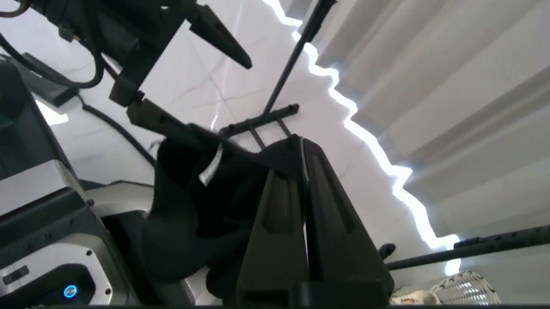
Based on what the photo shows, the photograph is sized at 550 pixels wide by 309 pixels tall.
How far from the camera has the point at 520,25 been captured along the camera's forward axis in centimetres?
78.7

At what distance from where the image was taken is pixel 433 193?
1168mm

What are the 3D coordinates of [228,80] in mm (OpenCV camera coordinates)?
(-203, -331, 1260)

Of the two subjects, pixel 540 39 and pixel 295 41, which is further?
pixel 295 41

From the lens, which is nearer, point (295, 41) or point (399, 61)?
point (399, 61)

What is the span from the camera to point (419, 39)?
102.6cm

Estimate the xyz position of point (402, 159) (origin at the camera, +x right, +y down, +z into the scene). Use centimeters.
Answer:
(58.4, 2.8, 124.4)

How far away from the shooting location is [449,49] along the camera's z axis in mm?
951

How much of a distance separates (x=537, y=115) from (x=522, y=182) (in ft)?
0.74

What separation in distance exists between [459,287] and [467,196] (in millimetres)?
503

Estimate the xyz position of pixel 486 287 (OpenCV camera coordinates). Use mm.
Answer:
(524, 330, 666)

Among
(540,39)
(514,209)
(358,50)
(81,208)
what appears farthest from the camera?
(358,50)

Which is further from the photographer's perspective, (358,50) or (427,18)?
(358,50)

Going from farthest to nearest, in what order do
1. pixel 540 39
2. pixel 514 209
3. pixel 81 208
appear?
pixel 514 209, pixel 540 39, pixel 81 208

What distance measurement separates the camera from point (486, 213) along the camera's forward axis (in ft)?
3.30

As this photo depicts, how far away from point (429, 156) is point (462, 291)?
0.60 meters

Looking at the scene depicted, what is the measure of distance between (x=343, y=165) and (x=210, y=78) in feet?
2.33

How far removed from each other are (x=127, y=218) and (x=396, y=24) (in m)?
1.15

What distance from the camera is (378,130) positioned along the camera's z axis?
129.3cm

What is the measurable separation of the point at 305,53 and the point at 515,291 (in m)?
1.37

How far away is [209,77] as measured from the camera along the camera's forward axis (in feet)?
4.05

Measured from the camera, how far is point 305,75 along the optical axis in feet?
4.68

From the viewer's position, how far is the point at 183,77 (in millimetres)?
1193
